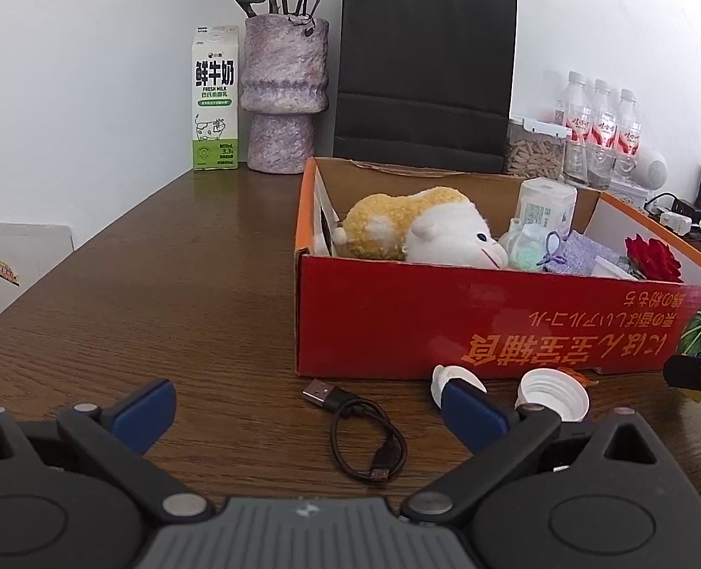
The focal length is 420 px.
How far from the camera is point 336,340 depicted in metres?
0.202

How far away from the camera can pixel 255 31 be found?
0.503 metres

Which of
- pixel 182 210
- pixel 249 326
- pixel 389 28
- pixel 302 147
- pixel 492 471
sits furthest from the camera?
pixel 302 147

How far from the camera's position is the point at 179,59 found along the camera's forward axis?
613 millimetres

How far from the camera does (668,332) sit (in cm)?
21.7

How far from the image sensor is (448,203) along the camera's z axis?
28.5 cm

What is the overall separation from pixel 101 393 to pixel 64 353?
4.9 centimetres

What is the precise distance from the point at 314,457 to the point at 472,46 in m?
0.564

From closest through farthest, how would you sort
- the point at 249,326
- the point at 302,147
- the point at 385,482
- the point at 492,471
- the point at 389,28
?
the point at 492,471 < the point at 385,482 < the point at 249,326 < the point at 389,28 < the point at 302,147

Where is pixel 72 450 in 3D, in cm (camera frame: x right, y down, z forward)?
(-6.0, 3.7, 7.3)

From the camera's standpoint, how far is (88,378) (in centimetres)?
19.2

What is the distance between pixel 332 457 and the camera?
17.2cm

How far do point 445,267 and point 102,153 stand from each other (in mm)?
769

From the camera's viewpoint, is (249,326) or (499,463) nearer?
(499,463)

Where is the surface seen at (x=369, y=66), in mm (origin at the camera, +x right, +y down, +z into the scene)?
(32, -303, 529)

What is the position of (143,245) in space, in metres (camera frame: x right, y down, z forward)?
(-0.188, -0.035, 0.348)

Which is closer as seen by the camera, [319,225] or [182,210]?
[319,225]

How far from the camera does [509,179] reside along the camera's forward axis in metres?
0.394

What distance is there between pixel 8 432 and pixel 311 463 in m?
0.128

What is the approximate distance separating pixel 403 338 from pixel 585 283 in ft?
0.327

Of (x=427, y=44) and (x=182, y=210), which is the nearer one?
(x=182, y=210)

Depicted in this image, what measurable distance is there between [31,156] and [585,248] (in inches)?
38.64

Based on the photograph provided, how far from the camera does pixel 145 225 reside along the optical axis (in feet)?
1.285
